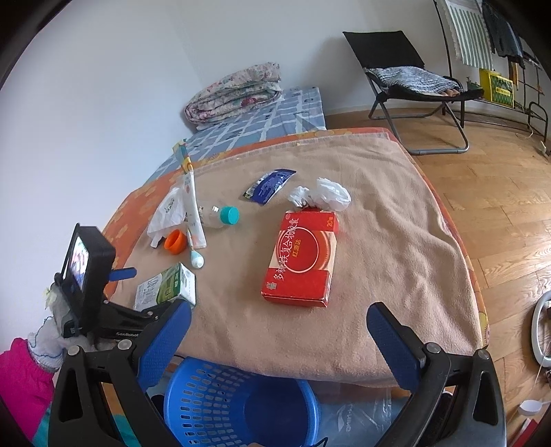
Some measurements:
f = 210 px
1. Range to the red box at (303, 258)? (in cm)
Roughly 26 centimetres from the viewpoint.
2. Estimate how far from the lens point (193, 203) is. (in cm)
I'd estimate 35 centimetres.
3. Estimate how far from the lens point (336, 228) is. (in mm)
Close to 293 millimetres.
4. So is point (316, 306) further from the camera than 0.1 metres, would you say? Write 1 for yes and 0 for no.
1
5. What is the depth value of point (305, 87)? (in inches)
57 inches, roughly.
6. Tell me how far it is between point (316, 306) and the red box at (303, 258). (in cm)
Looks like 6 centimetres.
